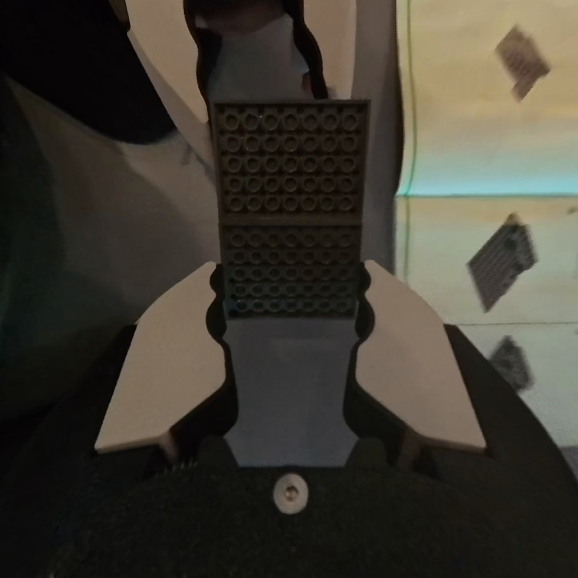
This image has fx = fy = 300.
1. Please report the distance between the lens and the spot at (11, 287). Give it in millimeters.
227 mm.
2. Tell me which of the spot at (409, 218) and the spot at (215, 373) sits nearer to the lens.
The spot at (215, 373).
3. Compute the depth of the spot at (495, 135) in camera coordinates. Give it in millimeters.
212 mm.
